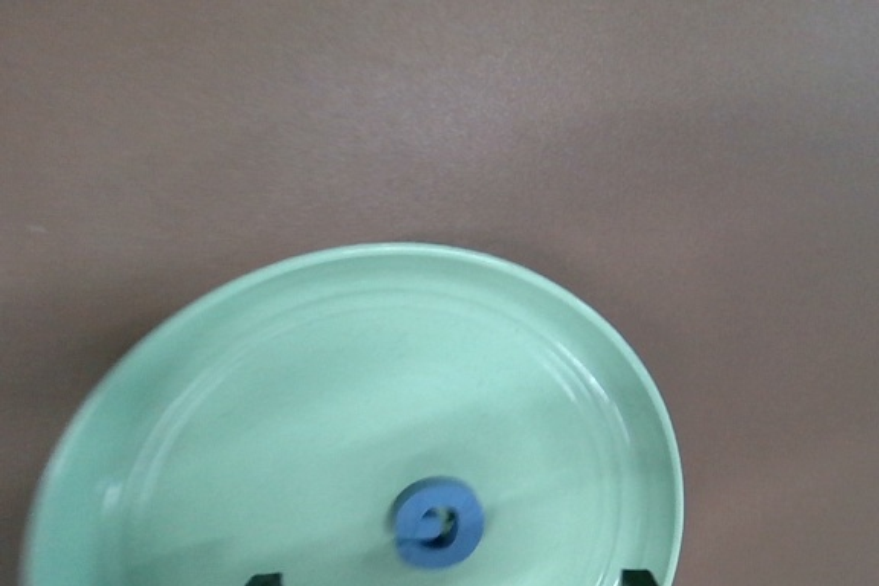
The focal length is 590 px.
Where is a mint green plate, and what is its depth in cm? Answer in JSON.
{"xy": [252, 443], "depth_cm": 18.3}
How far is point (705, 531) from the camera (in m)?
0.247
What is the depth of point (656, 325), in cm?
22.0
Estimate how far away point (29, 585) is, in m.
0.152
